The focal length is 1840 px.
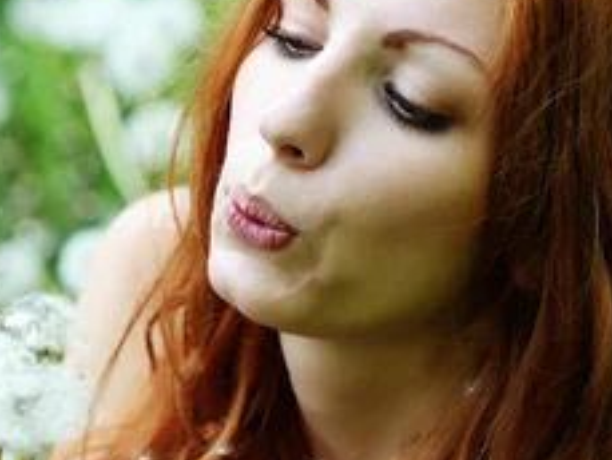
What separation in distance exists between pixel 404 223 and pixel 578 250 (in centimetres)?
14

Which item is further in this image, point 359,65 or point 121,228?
point 121,228

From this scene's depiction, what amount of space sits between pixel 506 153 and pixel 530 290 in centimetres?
12

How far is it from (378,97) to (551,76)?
12cm

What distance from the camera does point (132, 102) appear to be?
2.54 metres

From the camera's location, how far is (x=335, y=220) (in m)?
1.25

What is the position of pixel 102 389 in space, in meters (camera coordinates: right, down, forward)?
(-0.18, 0.14, 1.61)

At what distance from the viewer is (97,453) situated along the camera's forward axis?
1.64 meters

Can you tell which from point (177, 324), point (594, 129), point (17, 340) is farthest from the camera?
point (177, 324)

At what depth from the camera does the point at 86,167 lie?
300 cm

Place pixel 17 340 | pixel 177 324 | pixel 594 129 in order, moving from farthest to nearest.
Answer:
pixel 177 324 → pixel 594 129 → pixel 17 340

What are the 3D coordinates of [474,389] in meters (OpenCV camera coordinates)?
(0.12, 0.12, 1.35)

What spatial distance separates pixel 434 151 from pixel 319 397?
0.27 metres

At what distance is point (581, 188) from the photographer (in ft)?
4.28

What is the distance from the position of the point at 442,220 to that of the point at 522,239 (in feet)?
0.24

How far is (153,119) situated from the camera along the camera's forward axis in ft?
7.75

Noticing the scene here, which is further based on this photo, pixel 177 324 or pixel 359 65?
pixel 177 324

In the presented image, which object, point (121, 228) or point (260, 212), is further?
point (121, 228)

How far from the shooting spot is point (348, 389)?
1.42 m

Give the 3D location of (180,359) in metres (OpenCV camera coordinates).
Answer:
(-0.10, 0.11, 1.53)

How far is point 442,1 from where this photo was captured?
49.8 inches

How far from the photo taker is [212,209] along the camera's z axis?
57.2 inches

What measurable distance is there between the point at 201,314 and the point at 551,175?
1.18ft
